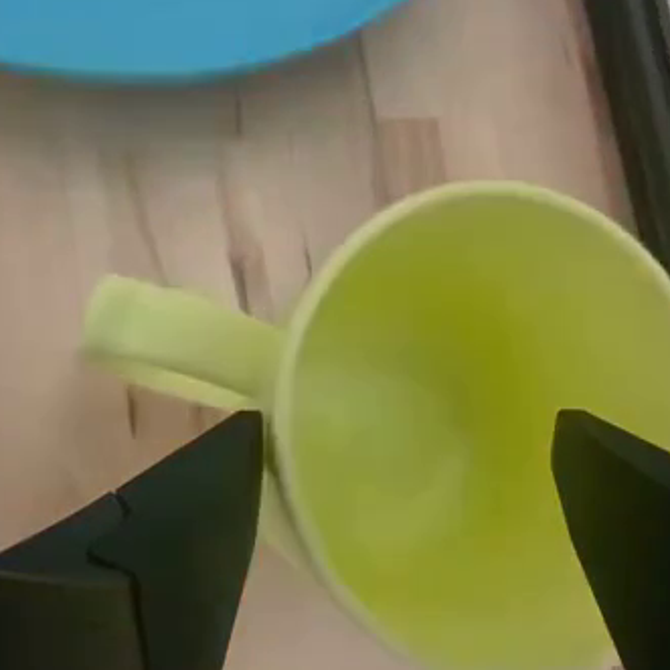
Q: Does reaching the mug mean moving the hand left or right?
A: From what I can see, right.
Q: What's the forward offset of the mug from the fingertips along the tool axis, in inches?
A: About 1.9 in, forward only.
